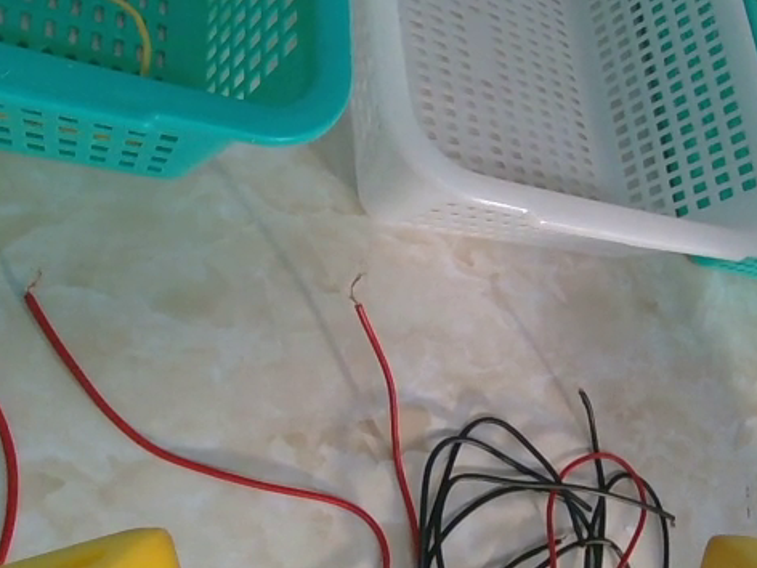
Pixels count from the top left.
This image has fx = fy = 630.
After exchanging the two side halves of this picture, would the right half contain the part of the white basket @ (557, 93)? no
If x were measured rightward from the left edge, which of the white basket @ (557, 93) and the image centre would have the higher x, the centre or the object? the object
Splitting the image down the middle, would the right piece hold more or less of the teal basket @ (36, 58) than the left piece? less
